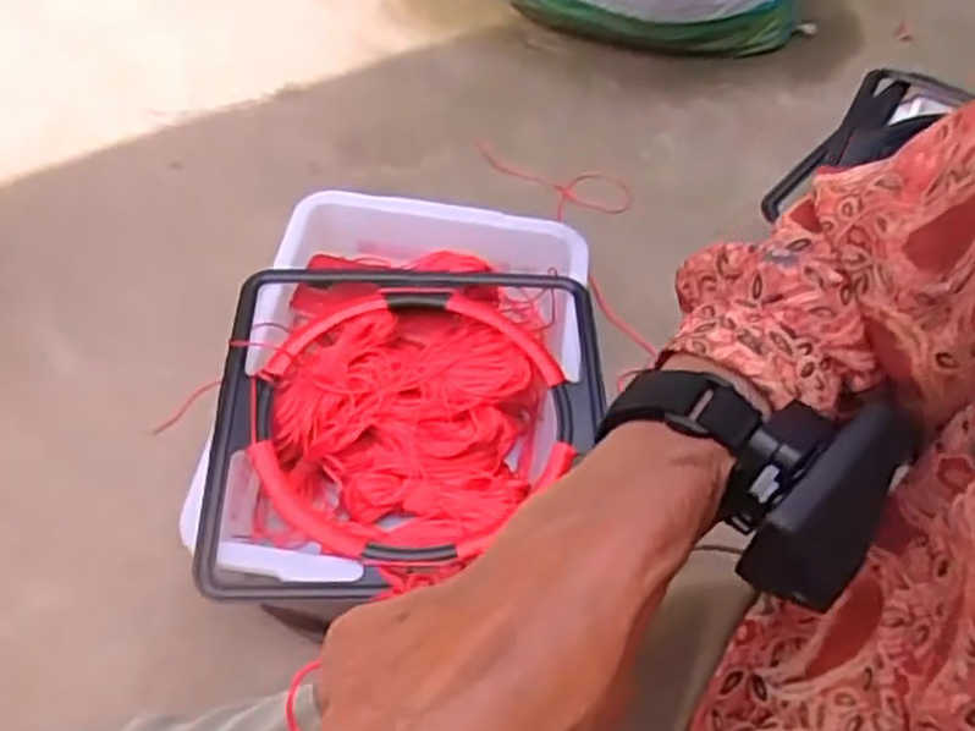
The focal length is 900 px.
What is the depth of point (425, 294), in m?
0.775
